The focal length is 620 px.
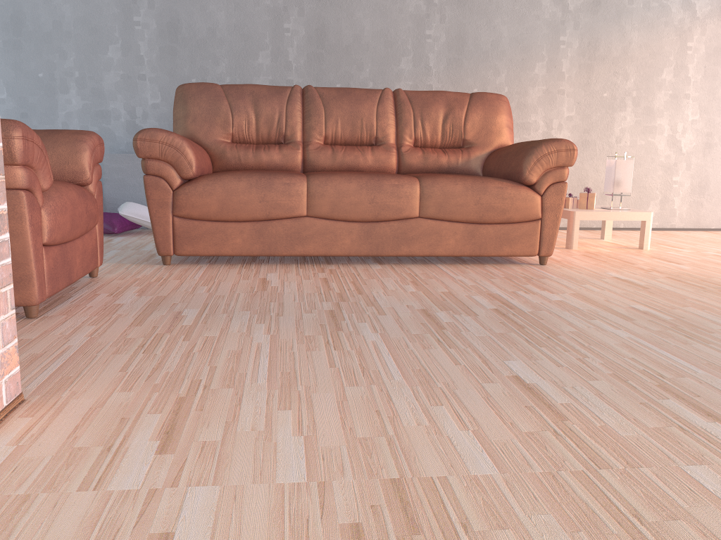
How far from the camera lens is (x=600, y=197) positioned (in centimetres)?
505

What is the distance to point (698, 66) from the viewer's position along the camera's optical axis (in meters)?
4.96

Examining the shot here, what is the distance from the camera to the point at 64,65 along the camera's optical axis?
4.40m

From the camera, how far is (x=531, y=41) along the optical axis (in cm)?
477

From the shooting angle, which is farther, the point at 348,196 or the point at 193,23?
the point at 193,23

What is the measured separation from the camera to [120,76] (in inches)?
176

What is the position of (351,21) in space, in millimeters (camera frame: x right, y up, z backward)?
(-65, 1827, -4583)

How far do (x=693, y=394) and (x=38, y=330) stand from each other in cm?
180

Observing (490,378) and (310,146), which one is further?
(310,146)

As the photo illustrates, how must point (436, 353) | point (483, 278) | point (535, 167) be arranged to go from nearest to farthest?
point (436, 353) < point (483, 278) < point (535, 167)

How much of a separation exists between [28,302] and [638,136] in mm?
4613

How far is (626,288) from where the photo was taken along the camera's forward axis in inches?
106

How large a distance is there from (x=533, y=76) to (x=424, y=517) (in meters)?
4.48

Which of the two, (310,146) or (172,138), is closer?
(172,138)

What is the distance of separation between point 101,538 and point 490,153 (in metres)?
3.34

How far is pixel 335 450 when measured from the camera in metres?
1.14

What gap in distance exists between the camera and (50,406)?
1318 mm

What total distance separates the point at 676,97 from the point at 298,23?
3034 mm

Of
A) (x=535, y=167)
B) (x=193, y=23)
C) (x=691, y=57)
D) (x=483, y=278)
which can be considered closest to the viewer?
(x=483, y=278)

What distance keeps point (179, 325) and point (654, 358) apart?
1.41m

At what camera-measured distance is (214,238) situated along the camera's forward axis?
9.90ft

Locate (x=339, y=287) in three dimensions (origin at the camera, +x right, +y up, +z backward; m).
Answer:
(-0.09, -0.07, -2.60)

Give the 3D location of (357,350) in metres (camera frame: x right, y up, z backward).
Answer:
(-0.01, -0.23, -1.75)
